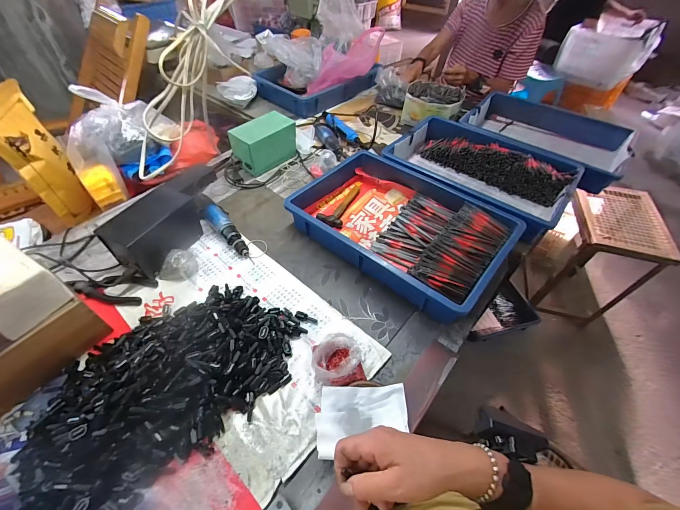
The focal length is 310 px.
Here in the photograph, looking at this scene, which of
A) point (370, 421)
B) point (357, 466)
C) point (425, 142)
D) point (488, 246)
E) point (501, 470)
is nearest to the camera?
point (501, 470)

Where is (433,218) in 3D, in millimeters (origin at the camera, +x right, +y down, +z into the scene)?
(205, -81, 673)

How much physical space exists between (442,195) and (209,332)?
22.43 inches

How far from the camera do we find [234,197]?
782mm

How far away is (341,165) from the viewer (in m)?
0.782

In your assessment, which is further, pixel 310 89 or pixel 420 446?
pixel 310 89

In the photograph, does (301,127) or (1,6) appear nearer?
(301,127)

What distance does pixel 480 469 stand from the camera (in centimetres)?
29.1

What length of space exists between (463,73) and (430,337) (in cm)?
108.4

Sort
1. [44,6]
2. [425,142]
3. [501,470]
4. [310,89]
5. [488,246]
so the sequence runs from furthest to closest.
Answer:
[44,6] → [310,89] → [425,142] → [488,246] → [501,470]

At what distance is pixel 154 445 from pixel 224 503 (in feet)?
0.404

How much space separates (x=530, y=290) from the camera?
4.412 feet

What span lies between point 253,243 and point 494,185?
2.158 ft

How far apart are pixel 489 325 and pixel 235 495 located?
112.3 centimetres

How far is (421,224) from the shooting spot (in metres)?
0.671

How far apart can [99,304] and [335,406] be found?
1.563ft

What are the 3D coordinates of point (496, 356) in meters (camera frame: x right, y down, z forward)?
(0.604, 0.393, 1.191)

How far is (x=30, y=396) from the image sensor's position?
47.6 centimetres

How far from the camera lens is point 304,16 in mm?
1406

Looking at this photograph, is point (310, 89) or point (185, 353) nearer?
point (185, 353)

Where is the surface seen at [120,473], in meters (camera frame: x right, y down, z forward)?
(-0.288, 0.286, 0.404)

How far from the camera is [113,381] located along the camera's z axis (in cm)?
45.4

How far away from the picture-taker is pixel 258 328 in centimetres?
52.6
